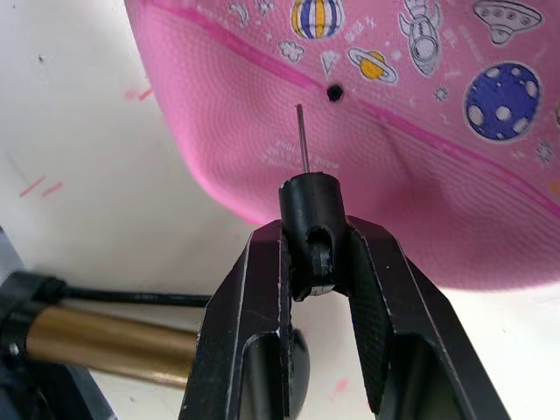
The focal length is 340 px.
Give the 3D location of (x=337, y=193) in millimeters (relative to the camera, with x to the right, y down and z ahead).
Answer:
(15, -4, 93)

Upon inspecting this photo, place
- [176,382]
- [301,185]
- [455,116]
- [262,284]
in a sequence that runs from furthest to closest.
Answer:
1. [176,382]
2. [455,116]
3. [301,185]
4. [262,284]

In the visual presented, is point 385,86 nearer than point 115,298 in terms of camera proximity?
Yes

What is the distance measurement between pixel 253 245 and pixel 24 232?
8.82 inches

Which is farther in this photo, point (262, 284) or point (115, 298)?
point (115, 298)

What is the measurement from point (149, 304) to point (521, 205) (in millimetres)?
198

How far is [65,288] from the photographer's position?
22.1cm

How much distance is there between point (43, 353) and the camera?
195 millimetres

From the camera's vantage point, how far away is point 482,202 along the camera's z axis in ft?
0.379

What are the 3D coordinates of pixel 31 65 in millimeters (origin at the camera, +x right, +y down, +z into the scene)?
(-171, -97, 232)

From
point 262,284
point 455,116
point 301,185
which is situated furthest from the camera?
point 455,116

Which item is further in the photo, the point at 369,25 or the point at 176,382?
the point at 176,382

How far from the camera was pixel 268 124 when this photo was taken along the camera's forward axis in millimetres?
140

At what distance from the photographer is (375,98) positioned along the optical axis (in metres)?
0.134

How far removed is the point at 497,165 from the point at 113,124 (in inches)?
8.40

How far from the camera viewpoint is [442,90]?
0.401 feet

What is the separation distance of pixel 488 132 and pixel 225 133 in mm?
95

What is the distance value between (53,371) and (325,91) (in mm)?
229

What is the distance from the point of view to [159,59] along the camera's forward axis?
5.04 inches

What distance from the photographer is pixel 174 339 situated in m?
0.185

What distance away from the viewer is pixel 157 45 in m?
0.127

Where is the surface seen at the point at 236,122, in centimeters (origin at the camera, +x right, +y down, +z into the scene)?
(-1.8, -3.4, 13.9)

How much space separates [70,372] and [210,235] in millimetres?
127
